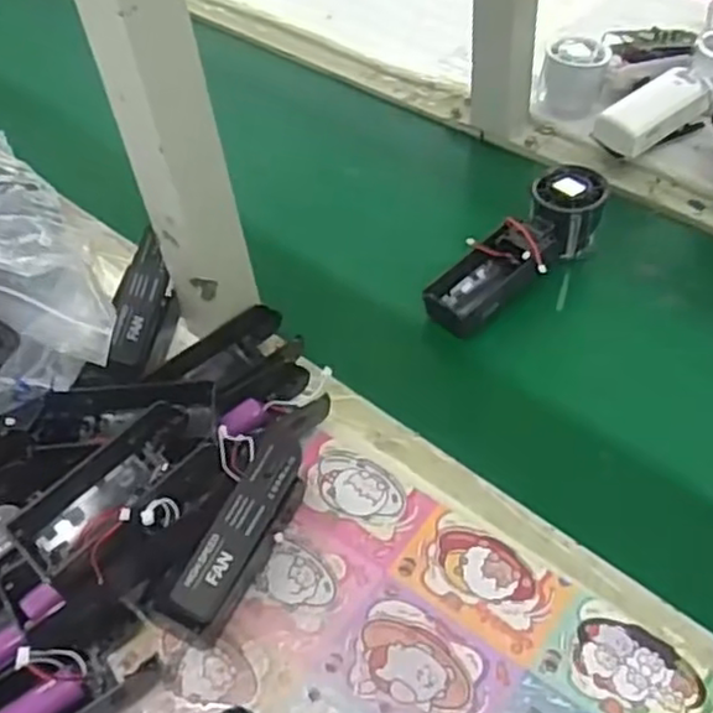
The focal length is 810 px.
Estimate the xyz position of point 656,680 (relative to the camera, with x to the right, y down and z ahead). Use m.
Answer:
(0.149, 0.161, 0.403)

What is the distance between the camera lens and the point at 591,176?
0.611 meters

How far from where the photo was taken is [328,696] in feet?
1.369

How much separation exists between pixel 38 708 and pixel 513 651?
0.241 meters

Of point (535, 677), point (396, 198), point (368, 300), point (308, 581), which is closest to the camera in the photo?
point (535, 677)

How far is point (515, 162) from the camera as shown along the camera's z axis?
0.743 metres

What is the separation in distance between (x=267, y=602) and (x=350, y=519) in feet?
0.220

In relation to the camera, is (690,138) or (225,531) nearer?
(225,531)

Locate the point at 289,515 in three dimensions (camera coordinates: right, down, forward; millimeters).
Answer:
(-39, 92, 468)

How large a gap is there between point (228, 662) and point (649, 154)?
523mm

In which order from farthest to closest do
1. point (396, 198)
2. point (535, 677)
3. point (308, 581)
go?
1. point (396, 198)
2. point (308, 581)
3. point (535, 677)

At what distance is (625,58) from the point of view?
726mm

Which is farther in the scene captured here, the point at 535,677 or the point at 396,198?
the point at 396,198

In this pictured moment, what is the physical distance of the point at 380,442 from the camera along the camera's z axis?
517 millimetres

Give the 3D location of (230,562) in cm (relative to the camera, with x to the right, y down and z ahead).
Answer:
(-6.5, 10.7, 42.1)

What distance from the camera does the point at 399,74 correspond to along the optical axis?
0.811 m

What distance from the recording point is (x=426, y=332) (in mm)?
624

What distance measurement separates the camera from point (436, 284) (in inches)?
23.52

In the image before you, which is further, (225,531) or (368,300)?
(368,300)

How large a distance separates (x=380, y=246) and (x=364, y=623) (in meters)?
0.335

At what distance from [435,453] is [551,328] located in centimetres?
17.1

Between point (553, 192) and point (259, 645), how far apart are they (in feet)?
1.255

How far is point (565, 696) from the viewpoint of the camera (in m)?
0.405
